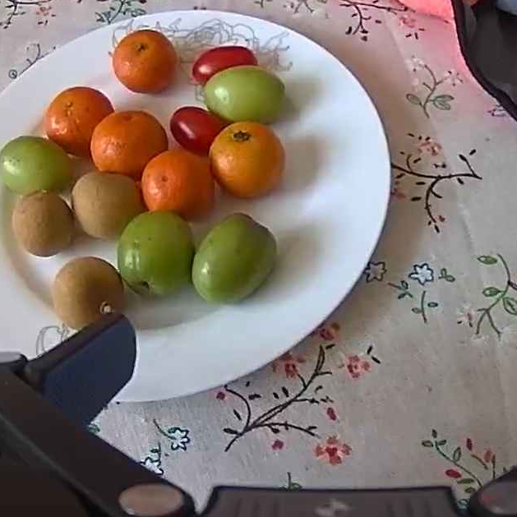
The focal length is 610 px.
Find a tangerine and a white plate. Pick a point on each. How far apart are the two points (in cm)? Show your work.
Tangerine: pixel (126, 140), depth: about 25.3 cm
White plate: pixel (327, 207), depth: about 25.8 cm
Difference in the image plane: about 9.1 cm
Depth difference = 25.8 - 25.3 = 0.5 cm
Distance = sqrt(difference in the image plane^2 + depth difference^2) = sqrt(9.1^2 + 0.5^2) = 9.1 cm
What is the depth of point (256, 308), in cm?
22.9
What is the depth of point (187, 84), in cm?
30.7
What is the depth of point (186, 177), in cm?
24.4
